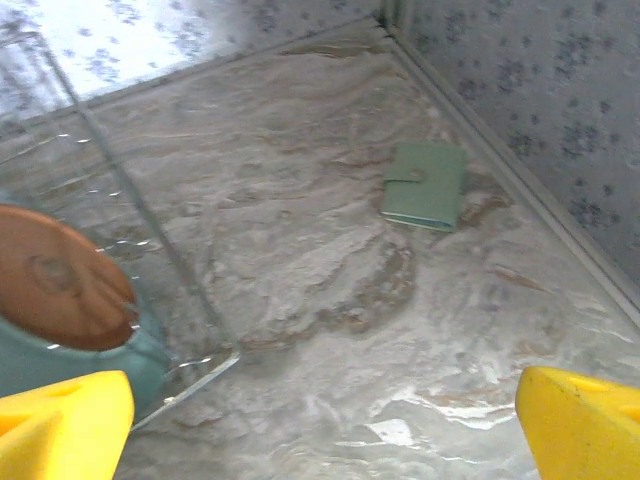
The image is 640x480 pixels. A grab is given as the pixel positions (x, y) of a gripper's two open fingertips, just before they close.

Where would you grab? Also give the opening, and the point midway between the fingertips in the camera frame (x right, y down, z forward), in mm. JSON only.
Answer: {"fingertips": [[381, 175], [462, 191]], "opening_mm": 90, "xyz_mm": [111, -63, 431]}

